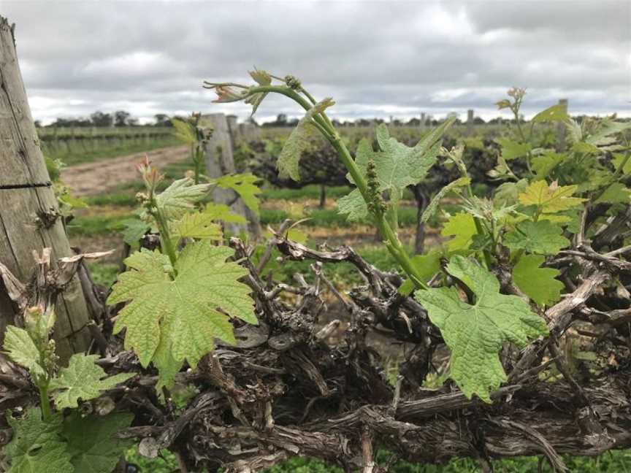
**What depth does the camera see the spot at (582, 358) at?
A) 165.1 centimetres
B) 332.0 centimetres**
A)

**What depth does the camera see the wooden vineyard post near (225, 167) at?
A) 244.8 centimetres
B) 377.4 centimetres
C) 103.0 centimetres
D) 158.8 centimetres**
A)

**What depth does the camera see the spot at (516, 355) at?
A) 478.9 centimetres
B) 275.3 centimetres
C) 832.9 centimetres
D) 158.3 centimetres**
D)

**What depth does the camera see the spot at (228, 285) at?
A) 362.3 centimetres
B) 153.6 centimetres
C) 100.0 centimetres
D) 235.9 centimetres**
B)

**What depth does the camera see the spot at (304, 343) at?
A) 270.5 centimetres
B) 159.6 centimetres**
B)

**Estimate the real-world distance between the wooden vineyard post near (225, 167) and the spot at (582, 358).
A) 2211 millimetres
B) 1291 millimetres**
B)

